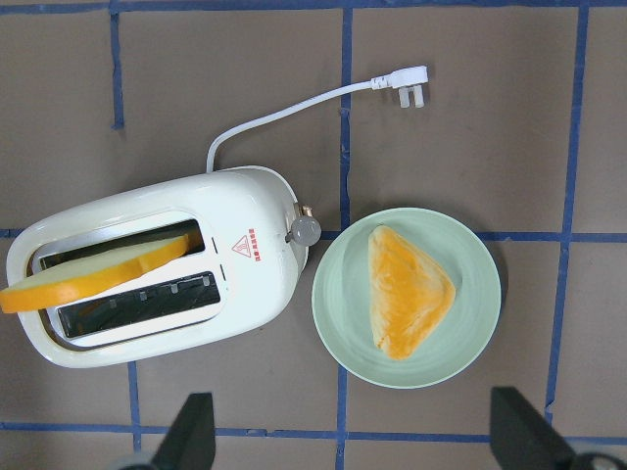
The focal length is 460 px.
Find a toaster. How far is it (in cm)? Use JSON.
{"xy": [233, 283], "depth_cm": 34.7}
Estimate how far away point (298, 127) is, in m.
0.481
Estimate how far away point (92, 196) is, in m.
0.503
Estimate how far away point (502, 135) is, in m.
0.474
